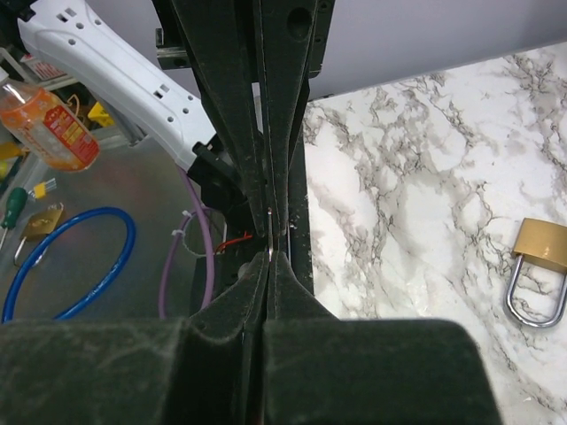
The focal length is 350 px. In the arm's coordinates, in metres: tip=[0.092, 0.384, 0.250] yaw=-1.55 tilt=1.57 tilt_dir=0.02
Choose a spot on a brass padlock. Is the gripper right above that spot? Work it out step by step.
Brass padlock: pixel (540, 245)
Spot straight below the gripper: (340, 391)
Gap right in the image ≈ 0.214 m
Gap up in the image ≈ 0.114 m
Image right, in the arm's axes = (cos(yaw), sin(yaw)) = (cos(-1.55), sin(-1.55)) = (0.021, -1.000)
Image up, in the arm's axes = (-sin(yaw), cos(yaw)) = (1.000, 0.021)
Move = gap right × image right + gap up × image up = 0.214 × (0.021, -1.000) + 0.114 × (1.000, 0.021) = (0.118, -0.212) m
Goal = tip + move = (0.092, 0.384) + (0.118, -0.212) = (0.210, 0.172) m
Length of the move = √(0.118² + (-0.212)²) = 0.243 m
Lined up (within 0.02 m)? 0.243 ≥ 0.02, so no
